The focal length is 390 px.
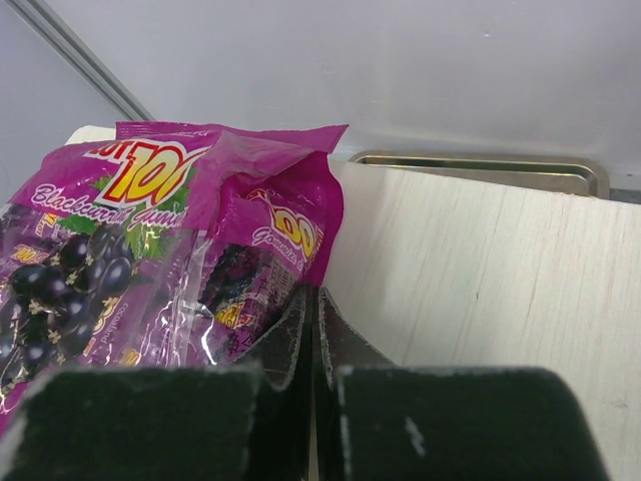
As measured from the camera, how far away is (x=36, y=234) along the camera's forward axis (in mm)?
146

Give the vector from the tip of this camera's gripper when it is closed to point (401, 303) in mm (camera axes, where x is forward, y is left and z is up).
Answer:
(3, -34, -3)

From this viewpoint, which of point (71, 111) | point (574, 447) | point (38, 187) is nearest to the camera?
point (574, 447)

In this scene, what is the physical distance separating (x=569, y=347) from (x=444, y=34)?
38.6cm

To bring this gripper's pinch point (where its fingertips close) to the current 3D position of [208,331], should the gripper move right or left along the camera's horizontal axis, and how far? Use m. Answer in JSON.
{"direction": "left", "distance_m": 0.028}

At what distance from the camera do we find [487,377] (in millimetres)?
33

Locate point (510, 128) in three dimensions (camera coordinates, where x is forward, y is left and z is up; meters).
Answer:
(0.506, -0.250, 0.147)

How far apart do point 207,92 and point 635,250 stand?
0.623m

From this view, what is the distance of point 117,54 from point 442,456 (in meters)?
0.733

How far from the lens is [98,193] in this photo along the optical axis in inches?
5.74

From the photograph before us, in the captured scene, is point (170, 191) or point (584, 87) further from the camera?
point (584, 87)

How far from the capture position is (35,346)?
12.5 centimetres

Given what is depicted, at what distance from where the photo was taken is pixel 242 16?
470 mm

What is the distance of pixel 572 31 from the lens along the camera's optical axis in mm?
369

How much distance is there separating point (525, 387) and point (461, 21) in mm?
449

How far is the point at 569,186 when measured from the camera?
506 mm

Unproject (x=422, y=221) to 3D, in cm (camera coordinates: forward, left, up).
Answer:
(16.4, -4.3, 0.8)

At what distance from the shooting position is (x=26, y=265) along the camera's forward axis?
0.457 ft

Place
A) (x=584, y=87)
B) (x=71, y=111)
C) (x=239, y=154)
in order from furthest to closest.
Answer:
(x=71, y=111)
(x=584, y=87)
(x=239, y=154)

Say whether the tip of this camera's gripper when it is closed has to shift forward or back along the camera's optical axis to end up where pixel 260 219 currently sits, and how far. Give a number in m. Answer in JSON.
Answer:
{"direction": "back", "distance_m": 0.032}

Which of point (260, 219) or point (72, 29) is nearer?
point (260, 219)

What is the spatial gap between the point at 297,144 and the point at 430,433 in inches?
5.20

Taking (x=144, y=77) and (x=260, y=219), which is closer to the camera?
(x=260, y=219)

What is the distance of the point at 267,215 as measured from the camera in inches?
4.74

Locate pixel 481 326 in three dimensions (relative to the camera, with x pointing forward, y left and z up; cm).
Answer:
(13.9, -5.8, -3.0)

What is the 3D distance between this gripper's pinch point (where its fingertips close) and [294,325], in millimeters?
46

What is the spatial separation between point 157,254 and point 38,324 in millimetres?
51
